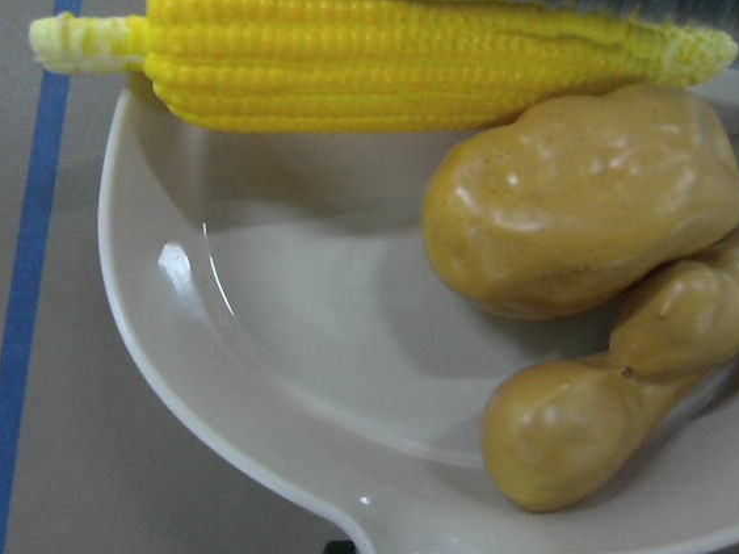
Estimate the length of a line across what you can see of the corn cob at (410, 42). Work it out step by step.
True span ≈ 20.6 cm
Edge pixels: (30, 42), (733, 42)
Apparent span = 733 - 30 = 703 px
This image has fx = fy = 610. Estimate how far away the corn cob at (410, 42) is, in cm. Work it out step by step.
Distance from the camera = focal length × true span / apparent span = 610 × 20.6 / 703 = 17.9 cm
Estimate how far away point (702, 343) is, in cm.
16.7
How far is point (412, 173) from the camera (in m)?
0.214
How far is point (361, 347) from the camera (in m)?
0.204
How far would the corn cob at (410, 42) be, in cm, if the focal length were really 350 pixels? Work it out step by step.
Distance from the camera = focal length × true span / apparent span = 350 × 20.6 / 703 = 10.3 cm
